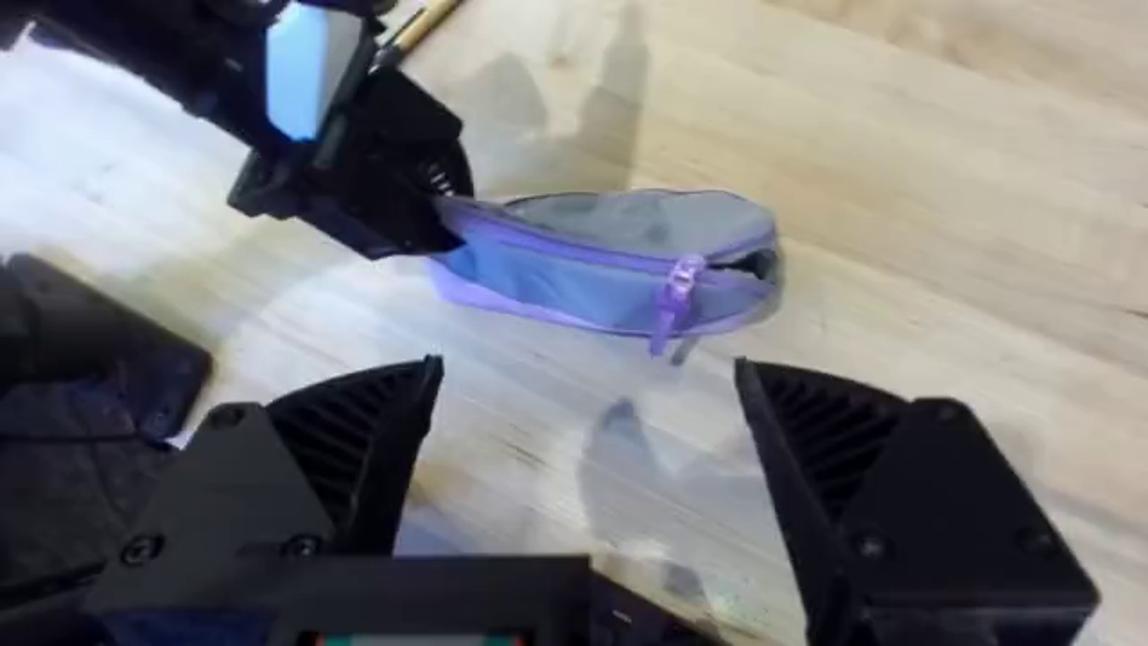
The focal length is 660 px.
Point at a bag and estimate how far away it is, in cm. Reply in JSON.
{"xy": [592, 253], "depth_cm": 34.4}
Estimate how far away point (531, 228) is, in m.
0.349
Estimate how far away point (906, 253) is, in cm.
39.8
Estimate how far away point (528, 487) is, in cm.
42.9
